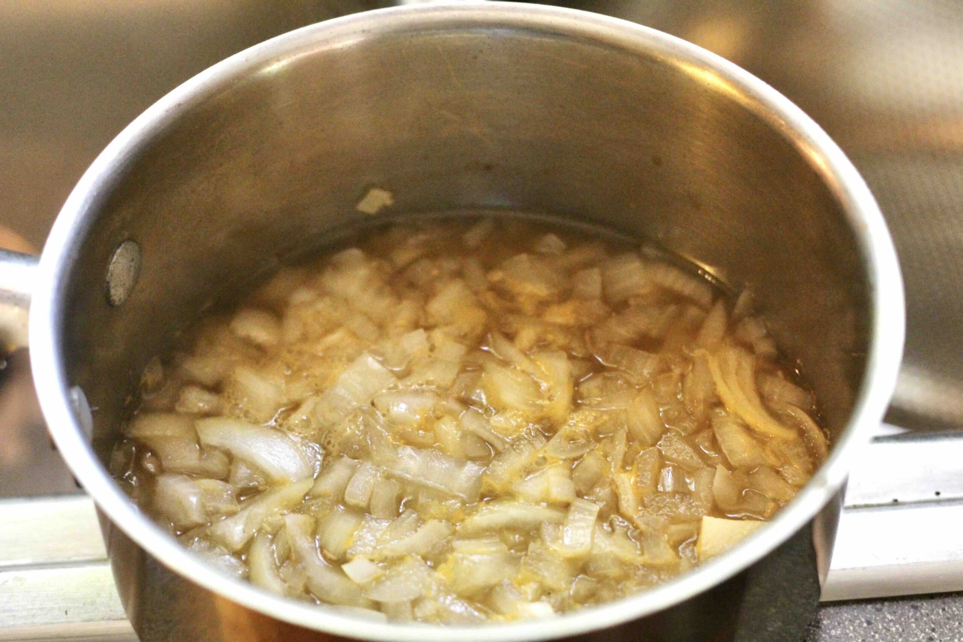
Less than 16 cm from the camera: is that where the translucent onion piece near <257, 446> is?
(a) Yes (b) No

(b)

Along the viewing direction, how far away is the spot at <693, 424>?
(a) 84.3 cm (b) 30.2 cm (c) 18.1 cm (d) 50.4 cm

(b)

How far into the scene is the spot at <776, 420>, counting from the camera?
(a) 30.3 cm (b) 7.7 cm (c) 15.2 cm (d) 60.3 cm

(a)

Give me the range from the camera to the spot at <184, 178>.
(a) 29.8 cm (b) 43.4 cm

(a)

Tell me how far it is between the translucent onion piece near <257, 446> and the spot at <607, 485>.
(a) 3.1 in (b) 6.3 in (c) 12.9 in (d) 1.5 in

(a)

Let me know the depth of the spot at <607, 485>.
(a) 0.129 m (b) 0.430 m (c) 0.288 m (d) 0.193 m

(c)

